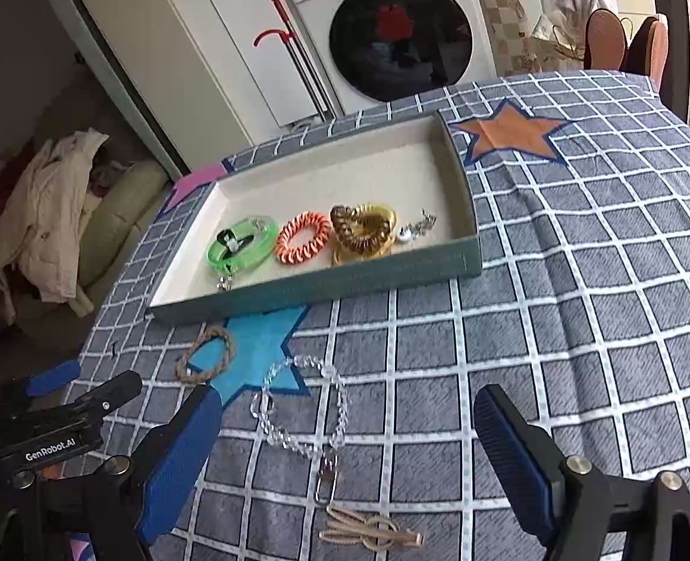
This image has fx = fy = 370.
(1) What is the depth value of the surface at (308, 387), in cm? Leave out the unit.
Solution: 23.0
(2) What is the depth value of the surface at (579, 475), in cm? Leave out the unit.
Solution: 6.1
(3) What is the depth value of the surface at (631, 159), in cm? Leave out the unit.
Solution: 24.8
